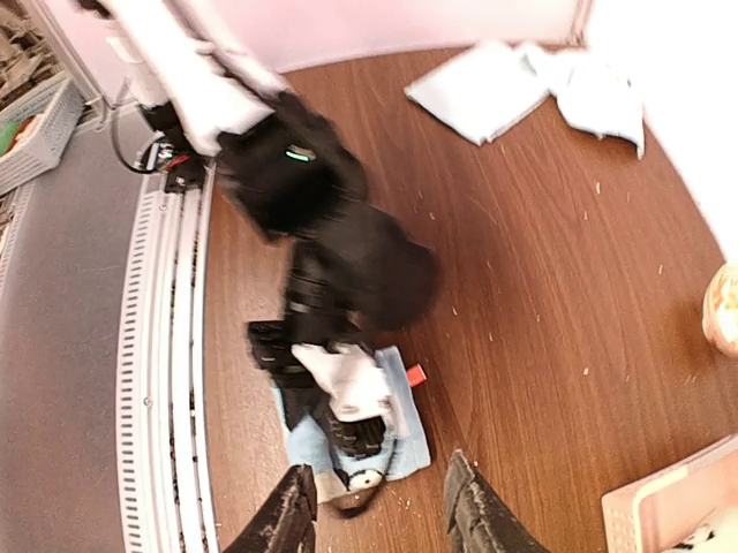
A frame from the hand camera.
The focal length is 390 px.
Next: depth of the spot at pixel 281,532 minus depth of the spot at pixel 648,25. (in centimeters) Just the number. -39.5
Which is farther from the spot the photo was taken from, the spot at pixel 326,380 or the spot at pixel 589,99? spot at pixel 589,99
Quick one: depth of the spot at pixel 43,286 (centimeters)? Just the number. 47.3
